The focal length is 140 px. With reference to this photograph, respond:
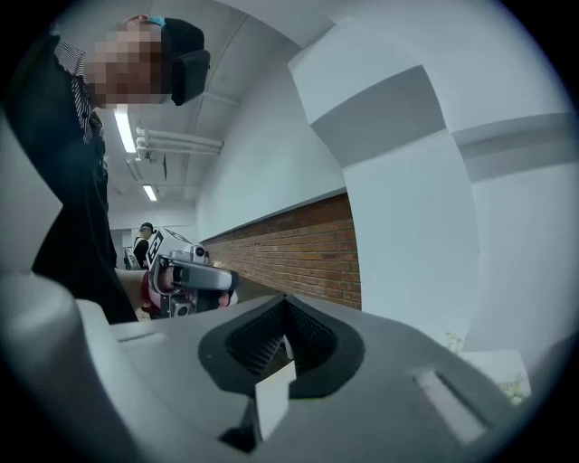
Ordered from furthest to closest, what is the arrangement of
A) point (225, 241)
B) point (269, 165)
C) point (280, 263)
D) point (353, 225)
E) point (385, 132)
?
point (225, 241), point (280, 263), point (269, 165), point (353, 225), point (385, 132)

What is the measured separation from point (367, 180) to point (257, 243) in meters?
1.252

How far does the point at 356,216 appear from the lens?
47.5 cm

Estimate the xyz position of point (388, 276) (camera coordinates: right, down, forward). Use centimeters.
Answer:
(35.2, 16.0, 39.5)

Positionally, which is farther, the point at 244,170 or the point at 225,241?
the point at 225,241

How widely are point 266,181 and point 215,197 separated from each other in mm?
1577

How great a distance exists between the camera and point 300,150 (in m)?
0.725

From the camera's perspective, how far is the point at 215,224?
89.71 inches

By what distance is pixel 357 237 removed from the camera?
0.478m

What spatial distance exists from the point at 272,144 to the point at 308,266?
0.936m

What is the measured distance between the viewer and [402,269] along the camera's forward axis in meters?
0.360

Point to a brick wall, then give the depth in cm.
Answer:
(298, 244), 100.7 cm

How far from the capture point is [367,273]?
17.87 inches

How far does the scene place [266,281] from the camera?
1396 millimetres

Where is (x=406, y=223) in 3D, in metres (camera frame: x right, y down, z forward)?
(0.374, -0.019, 0.345)

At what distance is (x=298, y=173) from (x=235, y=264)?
1805 millimetres

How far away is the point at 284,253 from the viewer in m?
1.133

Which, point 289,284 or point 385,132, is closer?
point 385,132
